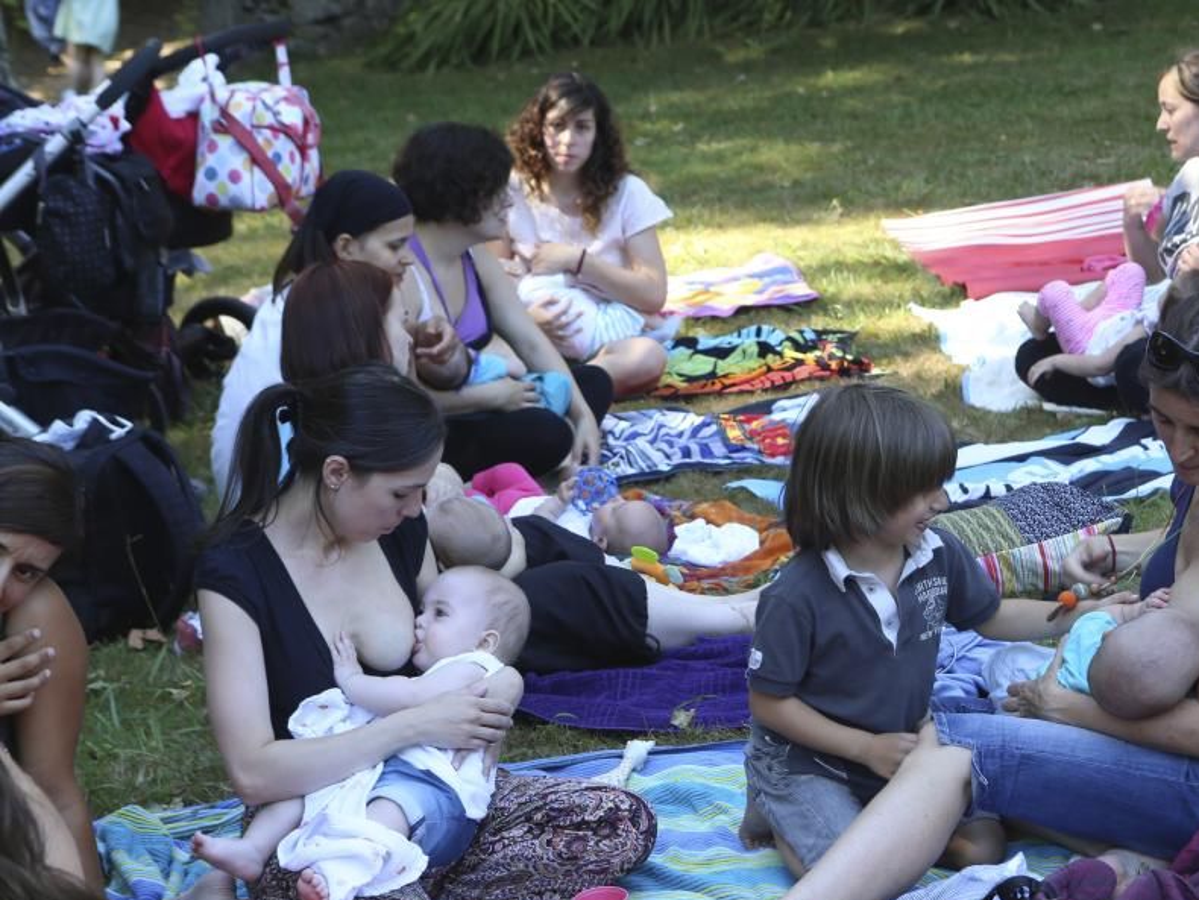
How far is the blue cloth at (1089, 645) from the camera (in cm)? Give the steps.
Opposite edges: (1099, 610), (1066, 688)
Actual span ≈ 17.7 cm
Span in pixels = √((1099 − 1066)² + (688 − 610)²) = 85 px
Focal length ≈ 1740 px
Depth = focal length × actual span / span in pixels = 1740 × 17.7 / 85 = 362.3 cm
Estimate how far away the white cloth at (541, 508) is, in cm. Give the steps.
Opposite edges: (513, 503), (590, 523)
Actual span ≈ 25.7 cm
Span in pixels = √((590 − 513)² + (523 − 503)²) = 80 px
Depth = focal length × actual span / span in pixels = 1740 × 25.7 / 80 = 559.0 cm
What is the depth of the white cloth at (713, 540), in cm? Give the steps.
Opposite edges: (674, 537), (759, 547)
Actual span ≈ 27.3 cm
Span in pixels = √((759 − 674)² + (547 − 537)²) = 86 px
Depth = focal length × actual span / span in pixels = 1740 × 27.3 / 86 = 552.3 cm
